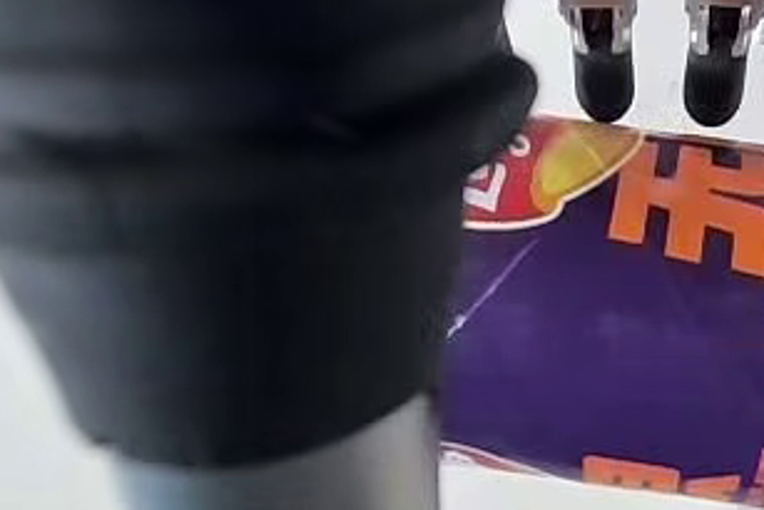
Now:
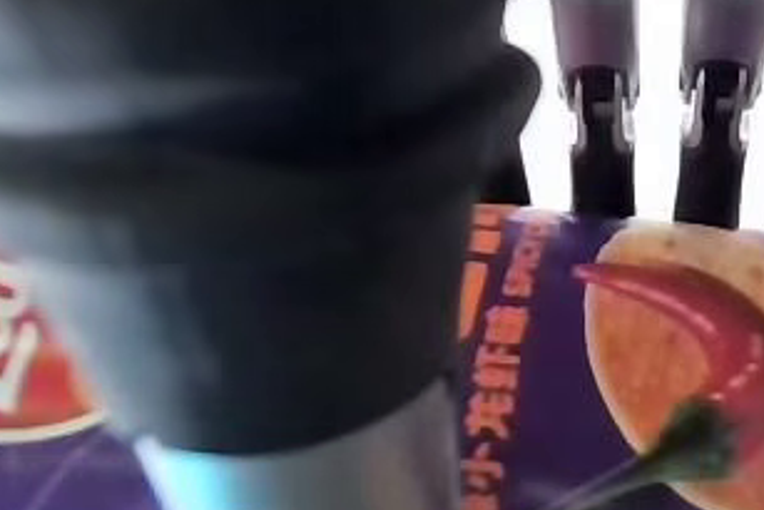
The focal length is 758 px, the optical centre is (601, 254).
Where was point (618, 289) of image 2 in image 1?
moved
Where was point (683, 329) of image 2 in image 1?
moved
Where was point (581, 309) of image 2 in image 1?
moved
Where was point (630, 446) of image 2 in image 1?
moved
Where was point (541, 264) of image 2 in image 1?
moved
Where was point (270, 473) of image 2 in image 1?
moved
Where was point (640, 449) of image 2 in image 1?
moved
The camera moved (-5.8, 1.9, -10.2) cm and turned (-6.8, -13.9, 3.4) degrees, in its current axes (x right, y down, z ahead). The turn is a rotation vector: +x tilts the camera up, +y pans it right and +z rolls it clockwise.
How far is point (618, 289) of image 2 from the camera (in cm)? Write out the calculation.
Match in image 1: it moved, so can't triangulate
Depth: about 9.9 cm
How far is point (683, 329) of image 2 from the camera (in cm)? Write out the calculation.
Match in image 1: it moved, so can't triangulate
Depth: about 9.6 cm
